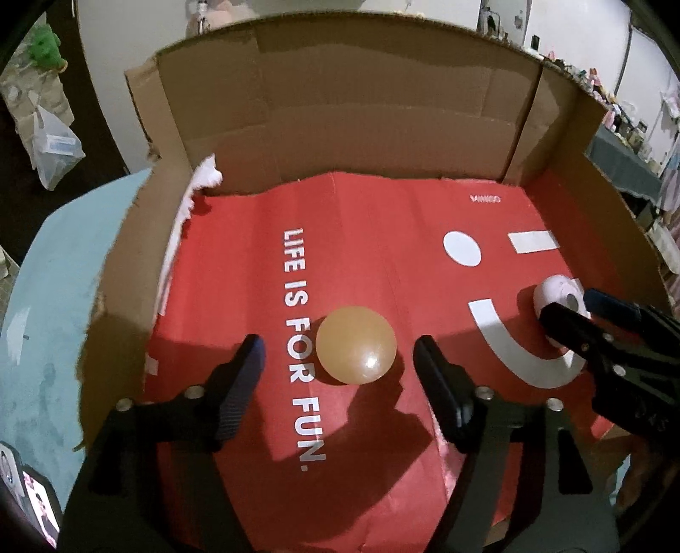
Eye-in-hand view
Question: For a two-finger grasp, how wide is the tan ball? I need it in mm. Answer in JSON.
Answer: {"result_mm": 38}

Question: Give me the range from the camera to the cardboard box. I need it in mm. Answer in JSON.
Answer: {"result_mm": 153}

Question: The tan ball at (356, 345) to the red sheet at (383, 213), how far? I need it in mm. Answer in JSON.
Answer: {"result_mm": 104}

